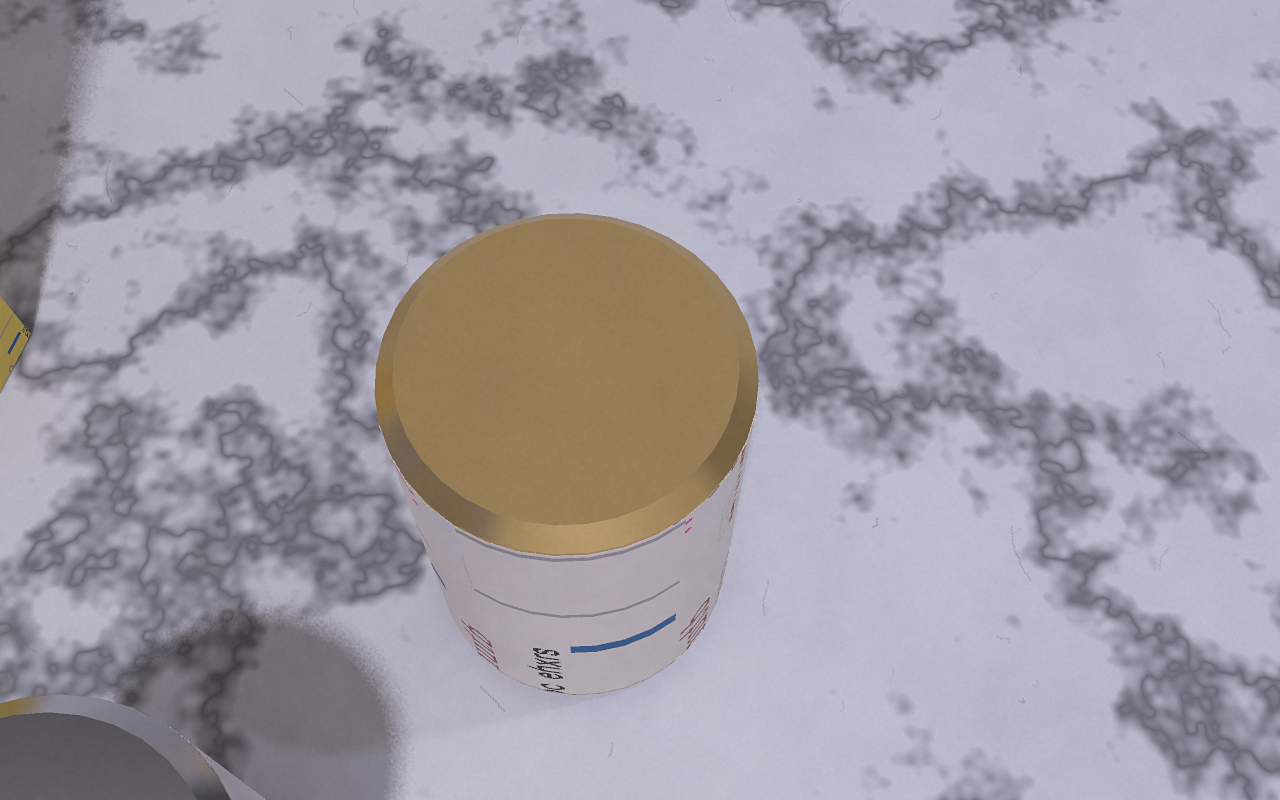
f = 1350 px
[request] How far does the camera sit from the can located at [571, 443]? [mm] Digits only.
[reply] 250
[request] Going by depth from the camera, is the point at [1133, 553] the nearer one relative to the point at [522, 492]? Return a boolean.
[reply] False
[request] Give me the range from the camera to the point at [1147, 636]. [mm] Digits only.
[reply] 348
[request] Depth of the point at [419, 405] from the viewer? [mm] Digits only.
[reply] 253
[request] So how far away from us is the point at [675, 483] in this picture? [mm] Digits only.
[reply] 247
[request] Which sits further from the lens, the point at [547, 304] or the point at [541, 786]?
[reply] point at [541, 786]
